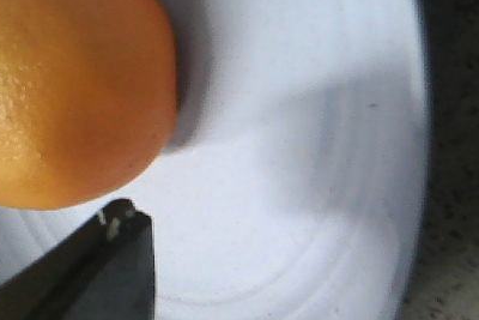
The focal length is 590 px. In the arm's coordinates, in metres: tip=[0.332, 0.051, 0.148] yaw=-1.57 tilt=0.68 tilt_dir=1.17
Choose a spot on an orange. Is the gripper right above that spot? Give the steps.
Orange: pixel (50, 102)
Going straight down, the gripper lands at: (374, 209)
Offset right in the picture ≈ -0.061 m
Offset up in the picture ≈ 0.025 m
Picture right, in the arm's axes = (cos(yaw), sin(yaw)) = (cos(-1.57), sin(-1.57)) = (0.001, -1.000)
Picture up, in the arm's axes = (-sin(yaw), cos(yaw)) = (1.000, 0.001)
Move = offset right × picture right + offset up × picture up = -0.061 × (0.001, -1.000) + 0.025 × (1.000, 0.001) = (0.025, 0.061) m
Goal = tip + move = (0.332, 0.051) + (0.025, 0.061) = (0.357, 0.112) m
Distance to move = √(0.025² + 0.061²) = 0.066 m
Lined up (within 0.02 m)? 0.066 ≥ 0.02, so no
